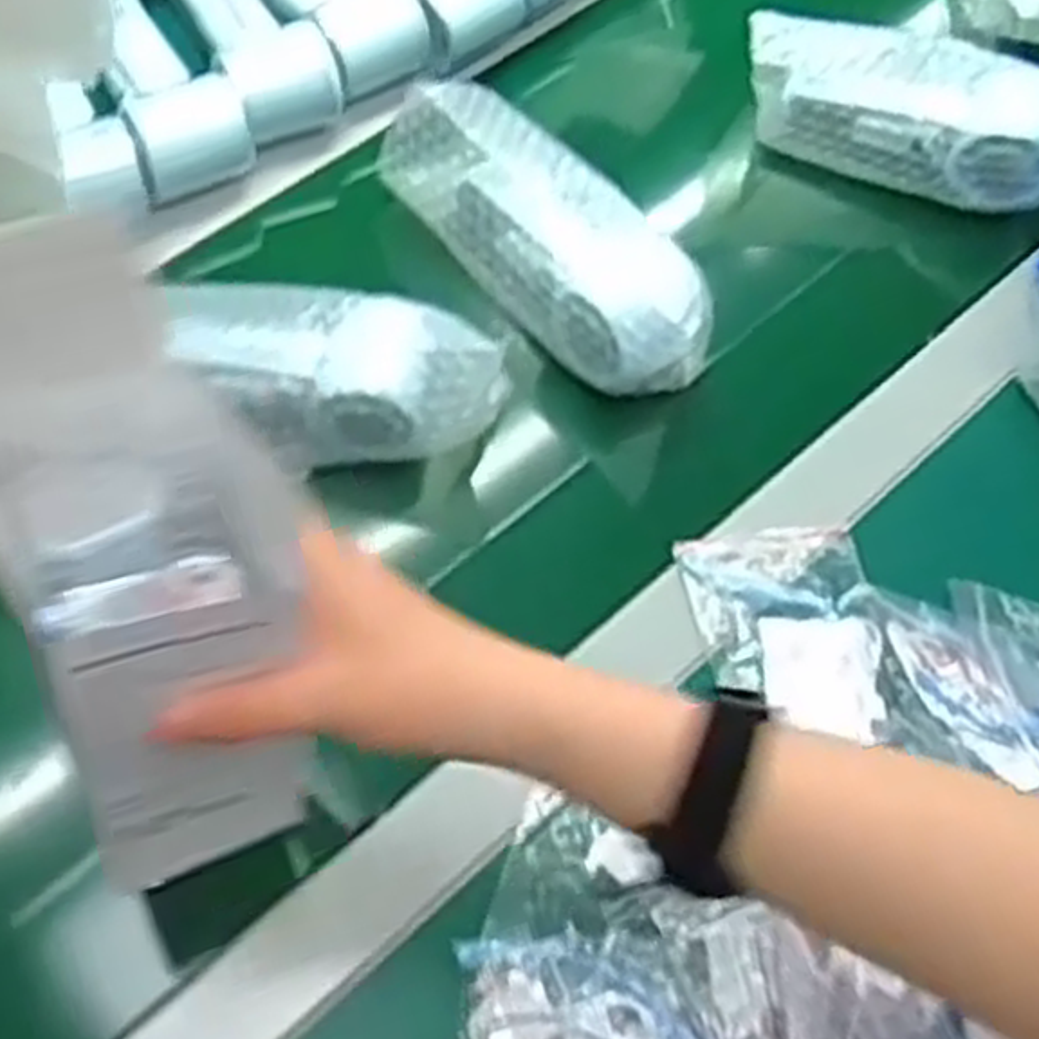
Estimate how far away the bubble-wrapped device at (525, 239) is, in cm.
69.1
